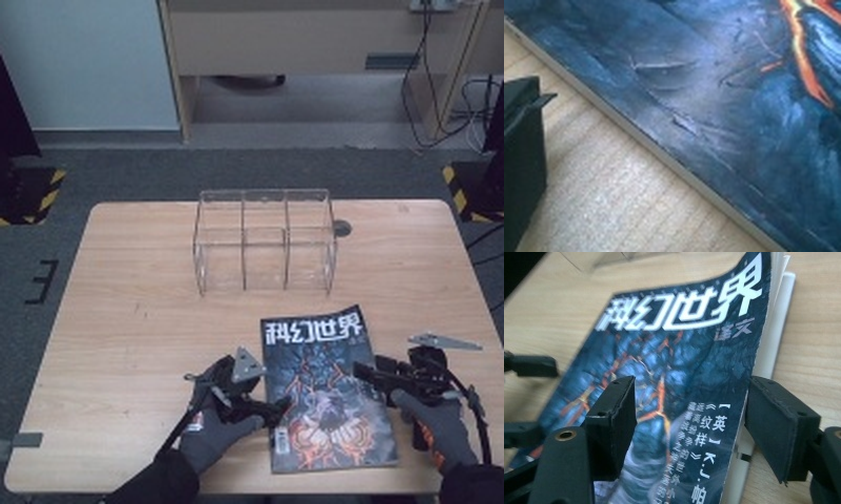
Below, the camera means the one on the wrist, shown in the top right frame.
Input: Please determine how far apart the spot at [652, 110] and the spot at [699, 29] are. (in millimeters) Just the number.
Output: 24
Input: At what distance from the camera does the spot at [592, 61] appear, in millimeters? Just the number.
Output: 109
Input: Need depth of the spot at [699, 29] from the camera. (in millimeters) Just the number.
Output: 115
